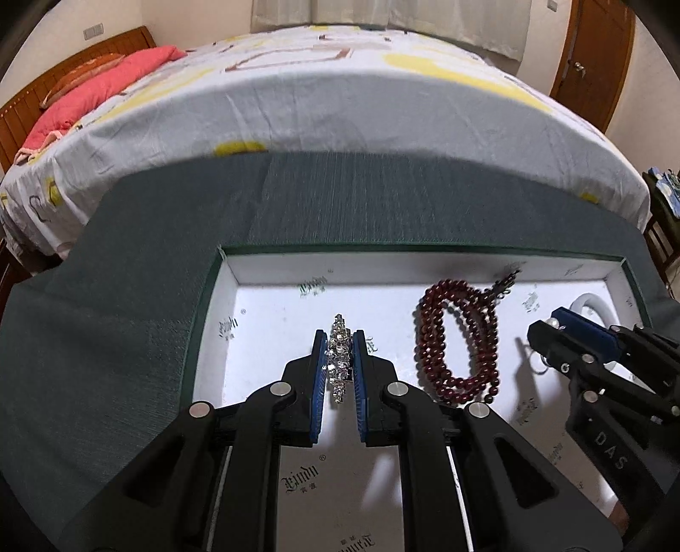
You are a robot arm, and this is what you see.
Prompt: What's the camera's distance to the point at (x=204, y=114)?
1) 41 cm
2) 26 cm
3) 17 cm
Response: 2) 26 cm

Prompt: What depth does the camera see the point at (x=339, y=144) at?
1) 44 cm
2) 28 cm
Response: 2) 28 cm

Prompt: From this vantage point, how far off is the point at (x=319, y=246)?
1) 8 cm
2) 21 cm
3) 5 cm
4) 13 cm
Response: 4) 13 cm

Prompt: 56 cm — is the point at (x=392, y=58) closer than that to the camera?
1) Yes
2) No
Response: 1) Yes

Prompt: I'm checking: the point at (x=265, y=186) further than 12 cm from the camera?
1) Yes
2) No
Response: 1) Yes

